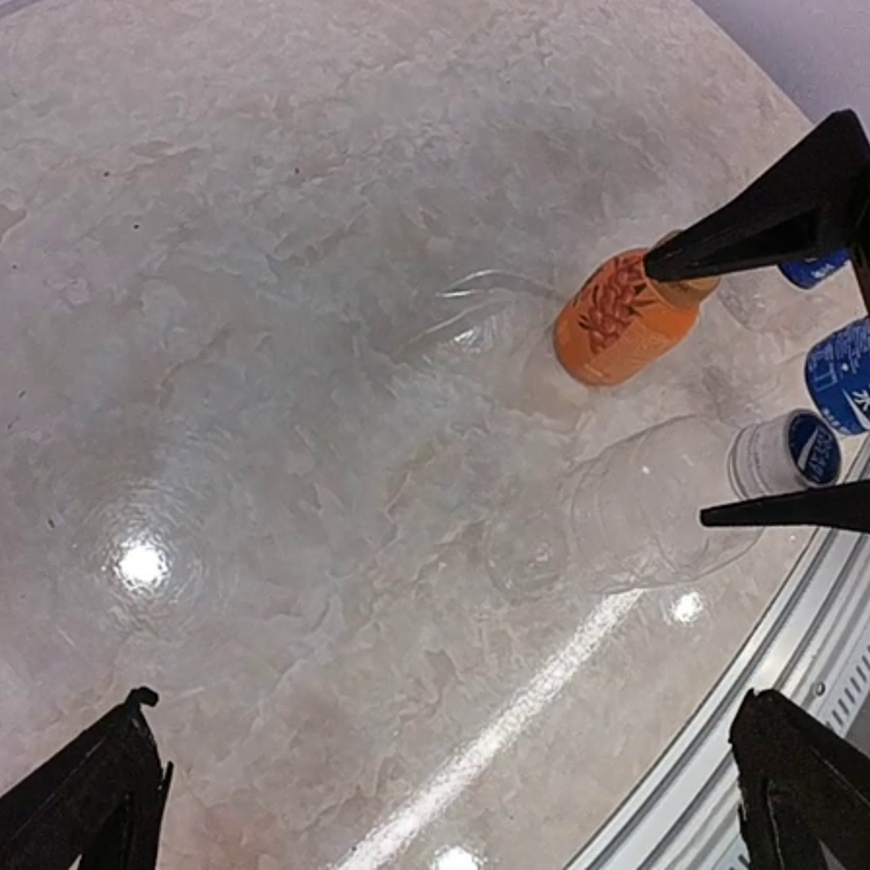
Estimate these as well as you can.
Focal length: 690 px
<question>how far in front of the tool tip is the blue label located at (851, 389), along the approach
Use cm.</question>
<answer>24.8</answer>
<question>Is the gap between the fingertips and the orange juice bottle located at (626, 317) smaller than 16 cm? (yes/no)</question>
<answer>No</answer>
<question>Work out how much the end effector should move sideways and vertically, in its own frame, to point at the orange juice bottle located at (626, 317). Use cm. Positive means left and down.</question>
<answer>[-10.6, 3.3]</answer>
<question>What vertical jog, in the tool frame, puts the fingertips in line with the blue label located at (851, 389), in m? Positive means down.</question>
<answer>0.055</answer>
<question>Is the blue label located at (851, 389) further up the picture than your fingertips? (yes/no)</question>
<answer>Yes</answer>
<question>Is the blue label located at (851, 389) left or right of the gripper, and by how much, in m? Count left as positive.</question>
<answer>-0.236</answer>
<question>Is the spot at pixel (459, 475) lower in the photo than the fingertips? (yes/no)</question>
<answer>No</answer>
